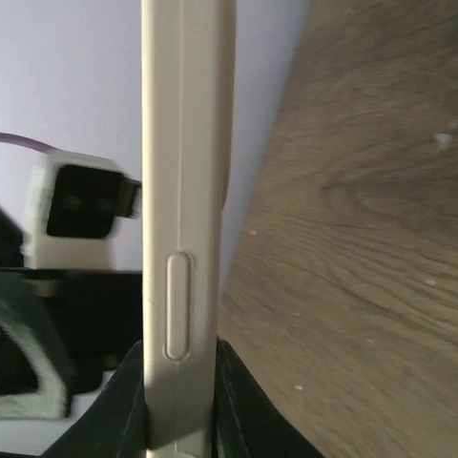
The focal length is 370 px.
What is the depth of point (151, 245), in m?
0.061
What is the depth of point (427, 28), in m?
0.344
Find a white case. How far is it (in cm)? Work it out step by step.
Location: (187, 33)
Edge pixels: (143, 228), (219, 228)
Size in pixels = 219 - 143 = 76 px
Real size: about 1.2 cm
Distance from the camera = focal length * real size / size in pixels = 370 * 1.2 / 76 = 5.8 cm
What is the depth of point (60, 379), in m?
0.125
